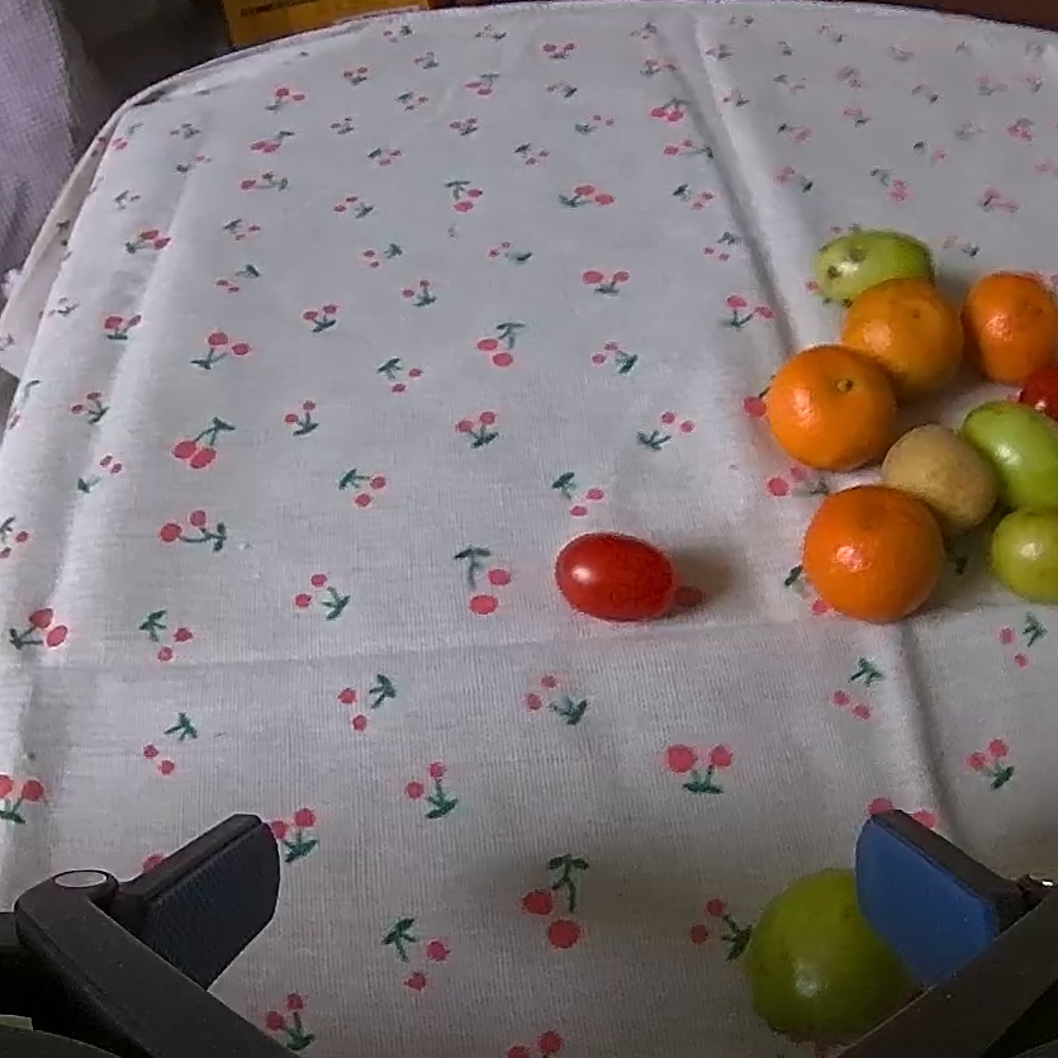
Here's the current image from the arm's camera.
Input: check: width of the red tomato at (607, 574) < 2 inches? Return JSON.
Output: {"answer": true}
Input: Find the depth of the green fruit at (1029, 449). Give it in inches. Return JSON.
Output: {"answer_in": 8.4}
